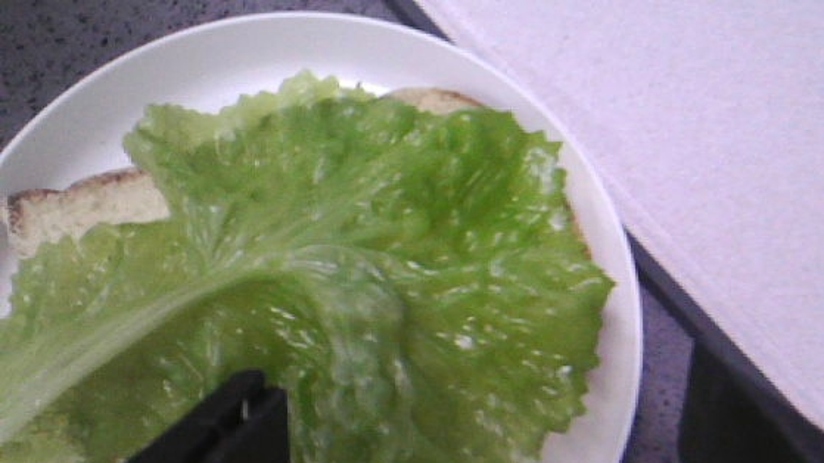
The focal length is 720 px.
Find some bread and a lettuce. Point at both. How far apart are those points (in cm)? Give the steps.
Bread: pixel (37, 217), depth ≈ 19.3 cm
Lettuce: pixel (369, 249), depth ≈ 17.9 cm
Offset in the image plane ≈ 8.9 cm
Depth offset = 19.3 - 17.9 = 1.4 cm
Total distance = √(offset in the image plane² + depth offset²) = √(8.9² + 1.4²) = 9.0 cm
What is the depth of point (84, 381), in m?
0.164
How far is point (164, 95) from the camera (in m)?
0.222
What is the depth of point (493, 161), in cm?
19.8
